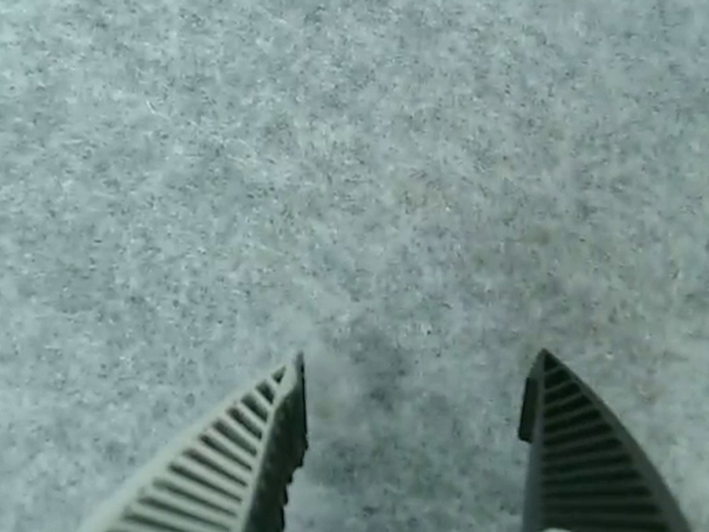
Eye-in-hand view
> how far away is point (28,363) from the camera in this shot
Roughly is fine.
155 millimetres
> Report the depth value at point (689,54). Roughly is fine.
209 millimetres
> Checking: how far is point (28,141) from my camera right now? Roughly is fine.
171 millimetres
> Point (19,188) — depth? Roughly is fine.
167 millimetres
